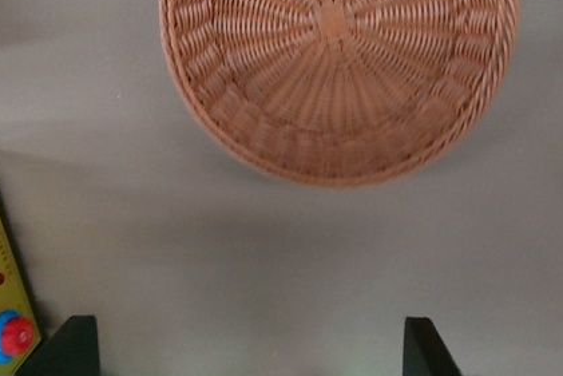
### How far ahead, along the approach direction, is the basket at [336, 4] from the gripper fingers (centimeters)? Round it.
Still 32 cm.

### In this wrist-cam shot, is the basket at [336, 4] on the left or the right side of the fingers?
Right, judging by the image.

